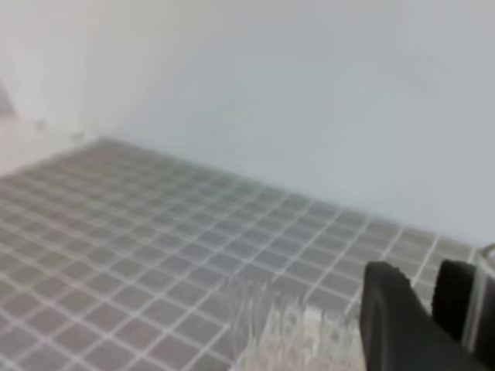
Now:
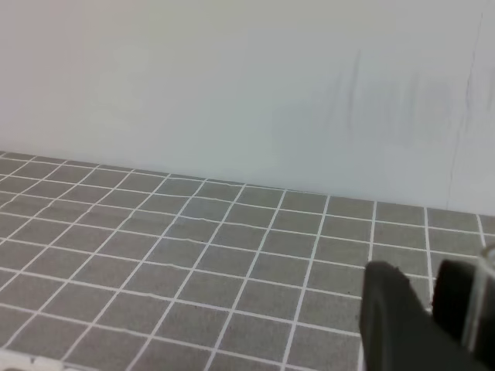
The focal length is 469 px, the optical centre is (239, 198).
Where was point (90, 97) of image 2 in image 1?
[319, 147]
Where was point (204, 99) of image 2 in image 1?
[415, 161]
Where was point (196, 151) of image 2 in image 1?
[398, 198]
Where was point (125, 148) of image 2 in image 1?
[336, 187]
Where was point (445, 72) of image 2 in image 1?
out of view
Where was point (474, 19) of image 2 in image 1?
out of view
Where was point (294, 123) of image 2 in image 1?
[491, 190]
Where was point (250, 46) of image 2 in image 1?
[465, 128]
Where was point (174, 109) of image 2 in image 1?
[386, 164]
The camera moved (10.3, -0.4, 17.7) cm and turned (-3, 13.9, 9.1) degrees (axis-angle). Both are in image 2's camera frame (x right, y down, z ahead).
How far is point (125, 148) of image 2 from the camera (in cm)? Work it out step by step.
Match in image 1: (336, 187)
Lens distortion: small
Without the rotation = (336, 187) rotated by (3, -13.9, -9.1) degrees = (217, 157)
Shift in x = 217 - 125 = 92 px
Pixels from centre = 217 - 239 = -22 px
Depth = (focal length · move right - pixels from centre · move ahead) / shift = (469 · 10.3 - (-22) · 17.7) / 92 = (4830.7 - (-389.4)) / 92 = 5220.1 / 92 = 56.7 cm
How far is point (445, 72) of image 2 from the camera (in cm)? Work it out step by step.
Match in image 1: out of view, so can't triangulate
Depth ≈ 42.1 cm
